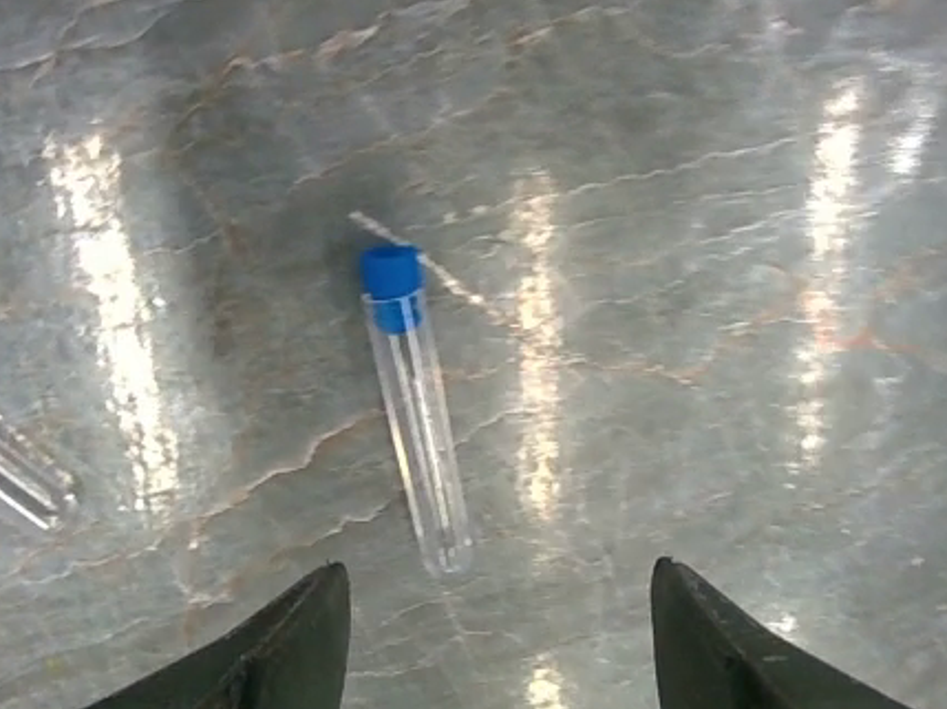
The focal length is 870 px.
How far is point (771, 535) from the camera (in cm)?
25.6
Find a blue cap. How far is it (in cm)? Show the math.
Location: (391, 270)
Edge pixels: (390, 246), (390, 332)
Size in the image = 332 - 246 = 86 px
Real size: about 1.9 cm
Distance from the camera = focal length * real size / size in the image = 870 * 1.9 / 86 = 19.2 cm
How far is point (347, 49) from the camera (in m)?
0.171
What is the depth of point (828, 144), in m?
0.207
